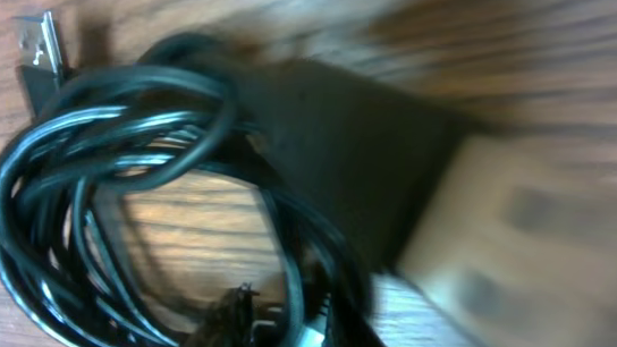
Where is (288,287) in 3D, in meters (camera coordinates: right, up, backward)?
(-0.006, -0.035, -0.112)

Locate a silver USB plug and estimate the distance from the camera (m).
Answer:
(41, 40), 0.107 m

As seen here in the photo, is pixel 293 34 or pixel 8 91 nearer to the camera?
pixel 293 34

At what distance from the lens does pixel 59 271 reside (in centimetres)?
11.9

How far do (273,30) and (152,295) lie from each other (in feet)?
0.366

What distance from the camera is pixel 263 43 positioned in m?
0.092

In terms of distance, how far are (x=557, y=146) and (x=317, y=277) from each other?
7.2 cm

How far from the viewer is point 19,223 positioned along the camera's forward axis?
108mm

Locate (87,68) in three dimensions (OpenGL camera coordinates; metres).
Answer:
(-0.066, 0.032, -0.107)

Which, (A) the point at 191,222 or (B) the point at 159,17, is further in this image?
(A) the point at 191,222

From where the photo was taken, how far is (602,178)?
3.43 inches

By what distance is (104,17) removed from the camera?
0.326 ft

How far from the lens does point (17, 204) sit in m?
0.106

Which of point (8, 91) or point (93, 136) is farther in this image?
point (8, 91)

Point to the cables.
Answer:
[106,184]

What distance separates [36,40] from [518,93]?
0.134 m

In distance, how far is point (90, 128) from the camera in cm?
9.7

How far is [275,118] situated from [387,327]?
0.262 feet

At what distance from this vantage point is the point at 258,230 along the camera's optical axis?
117mm
